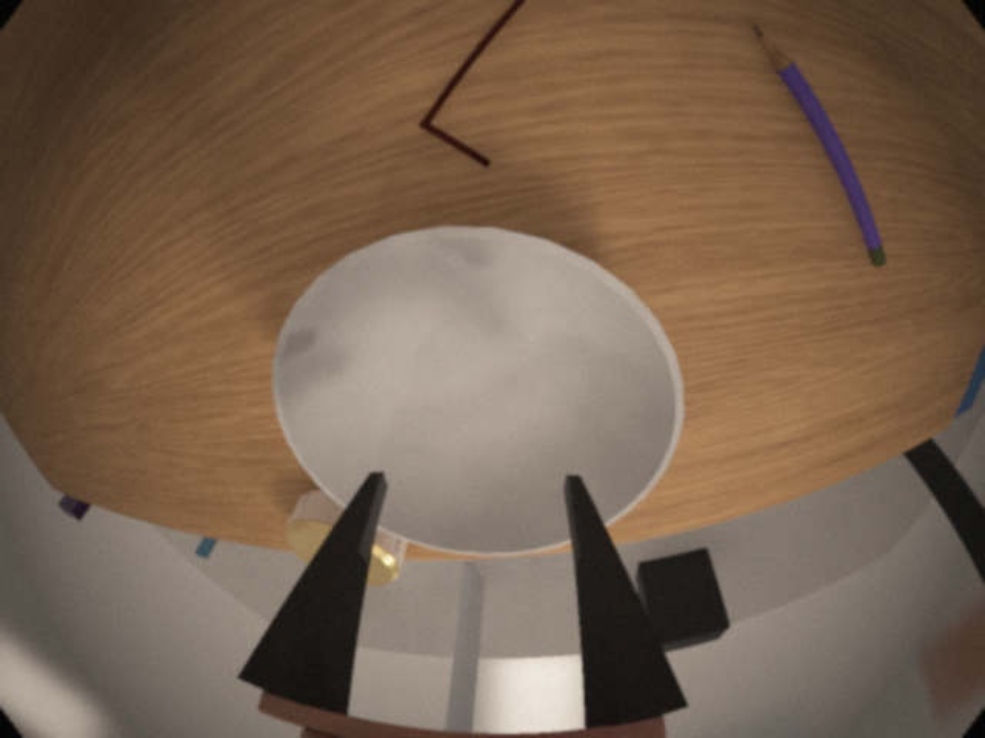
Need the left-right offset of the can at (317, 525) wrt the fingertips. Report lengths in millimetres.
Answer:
left: 101 mm
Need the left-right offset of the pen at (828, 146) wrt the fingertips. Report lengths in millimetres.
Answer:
right: 146 mm
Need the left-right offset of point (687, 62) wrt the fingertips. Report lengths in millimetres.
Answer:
right: 77 mm
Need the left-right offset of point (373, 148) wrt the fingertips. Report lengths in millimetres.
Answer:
left: 40 mm
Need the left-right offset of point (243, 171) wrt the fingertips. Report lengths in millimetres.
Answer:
left: 103 mm
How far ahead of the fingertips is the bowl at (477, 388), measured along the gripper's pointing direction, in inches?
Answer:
about 2.2 in
